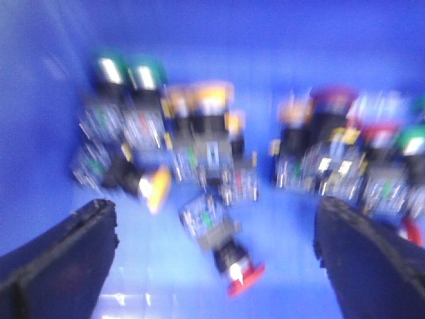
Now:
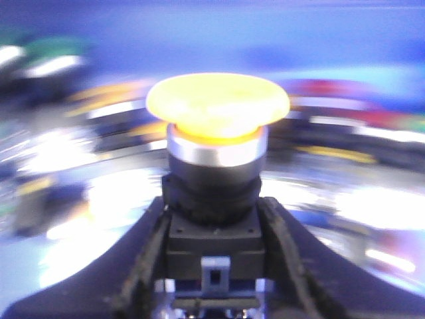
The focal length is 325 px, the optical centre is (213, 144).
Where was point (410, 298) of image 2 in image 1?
on the gripper
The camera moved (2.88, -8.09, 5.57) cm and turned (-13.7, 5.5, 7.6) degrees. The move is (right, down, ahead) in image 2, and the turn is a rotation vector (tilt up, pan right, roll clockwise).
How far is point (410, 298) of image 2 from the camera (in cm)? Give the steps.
In image 1: it moves with the camera, so can't triangulate
Estimated depth ≈ 6.0 cm
